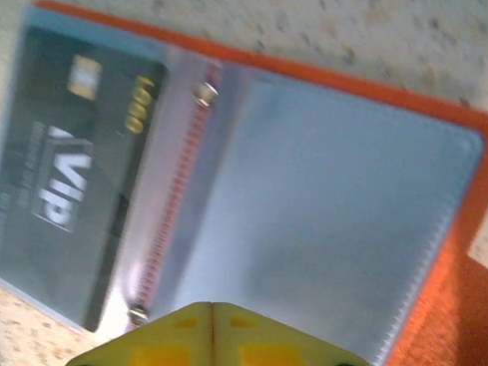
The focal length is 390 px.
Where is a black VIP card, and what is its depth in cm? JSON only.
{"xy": [83, 97], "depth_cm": 11.6}
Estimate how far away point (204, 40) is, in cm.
11.4
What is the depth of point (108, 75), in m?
0.113
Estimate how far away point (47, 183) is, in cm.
12.4
